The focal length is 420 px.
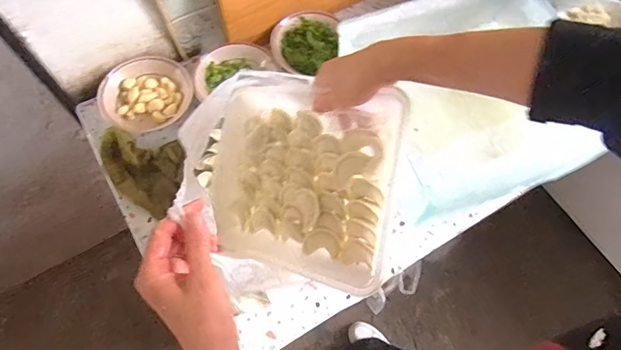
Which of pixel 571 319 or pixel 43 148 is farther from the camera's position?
pixel 43 148

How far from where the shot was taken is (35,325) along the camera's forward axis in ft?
4.22

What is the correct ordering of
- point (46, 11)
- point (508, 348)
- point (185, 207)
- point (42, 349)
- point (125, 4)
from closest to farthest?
1. point (185, 207)
2. point (46, 11)
3. point (125, 4)
4. point (42, 349)
5. point (508, 348)

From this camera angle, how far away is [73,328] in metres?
1.33

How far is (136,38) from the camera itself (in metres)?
0.78

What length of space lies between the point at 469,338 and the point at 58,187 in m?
1.62

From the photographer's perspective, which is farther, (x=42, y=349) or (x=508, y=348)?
(x=508, y=348)

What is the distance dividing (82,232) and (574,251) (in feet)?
5.93

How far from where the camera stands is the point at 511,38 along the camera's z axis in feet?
1.21

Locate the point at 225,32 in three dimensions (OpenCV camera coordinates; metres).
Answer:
(-0.171, -0.285, 0.833)

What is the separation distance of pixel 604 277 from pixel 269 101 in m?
1.45

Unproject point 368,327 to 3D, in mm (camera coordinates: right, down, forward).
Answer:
(190, 497, 1363)

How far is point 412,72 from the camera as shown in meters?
0.42

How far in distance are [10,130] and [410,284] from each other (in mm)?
1716

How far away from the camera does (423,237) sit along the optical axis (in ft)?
2.46

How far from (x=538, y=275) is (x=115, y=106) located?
148.5cm

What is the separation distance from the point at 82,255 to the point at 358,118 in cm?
128.2

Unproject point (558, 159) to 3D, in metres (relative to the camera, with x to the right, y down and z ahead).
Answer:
(0.426, -0.027, 0.715)

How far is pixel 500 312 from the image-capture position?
1476 millimetres

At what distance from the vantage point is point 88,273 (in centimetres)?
142.0

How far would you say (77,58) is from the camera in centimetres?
74.5

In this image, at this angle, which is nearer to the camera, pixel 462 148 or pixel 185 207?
pixel 185 207

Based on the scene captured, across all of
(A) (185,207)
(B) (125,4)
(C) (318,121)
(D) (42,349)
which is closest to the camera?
(A) (185,207)
